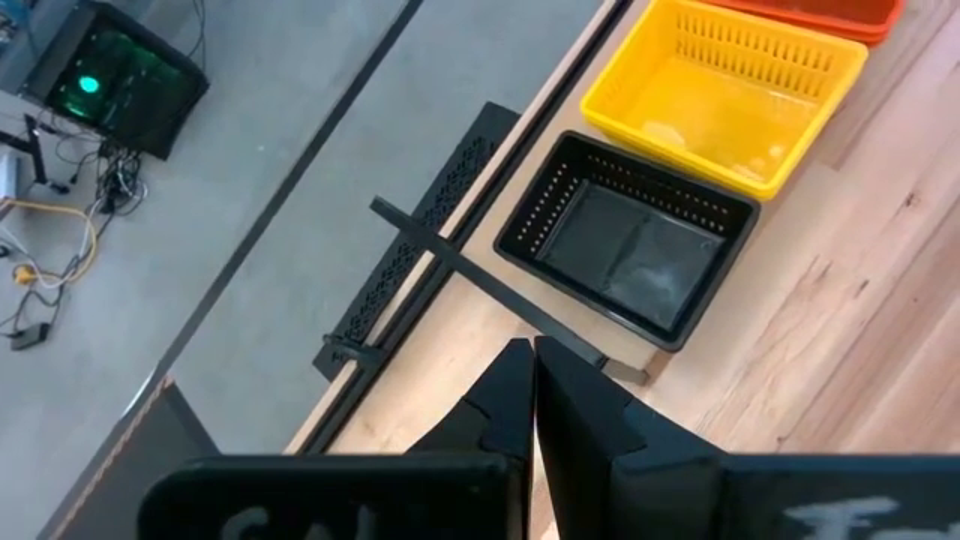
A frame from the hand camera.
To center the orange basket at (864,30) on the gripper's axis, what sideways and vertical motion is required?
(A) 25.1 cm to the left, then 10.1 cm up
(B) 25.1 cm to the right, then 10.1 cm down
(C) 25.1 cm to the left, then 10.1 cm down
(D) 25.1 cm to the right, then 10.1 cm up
D

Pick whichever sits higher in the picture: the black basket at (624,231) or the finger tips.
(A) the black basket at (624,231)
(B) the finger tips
A

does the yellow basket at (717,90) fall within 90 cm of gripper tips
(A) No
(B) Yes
B

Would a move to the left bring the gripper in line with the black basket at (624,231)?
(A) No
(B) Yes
A

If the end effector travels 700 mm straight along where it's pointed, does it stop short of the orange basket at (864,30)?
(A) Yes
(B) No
B

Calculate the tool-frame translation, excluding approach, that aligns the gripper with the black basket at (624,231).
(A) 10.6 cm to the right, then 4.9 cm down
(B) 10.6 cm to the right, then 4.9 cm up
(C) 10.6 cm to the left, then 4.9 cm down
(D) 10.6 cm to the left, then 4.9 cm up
A

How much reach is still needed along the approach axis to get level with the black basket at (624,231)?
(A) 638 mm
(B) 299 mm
B

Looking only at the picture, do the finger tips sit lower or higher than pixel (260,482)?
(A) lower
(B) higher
B

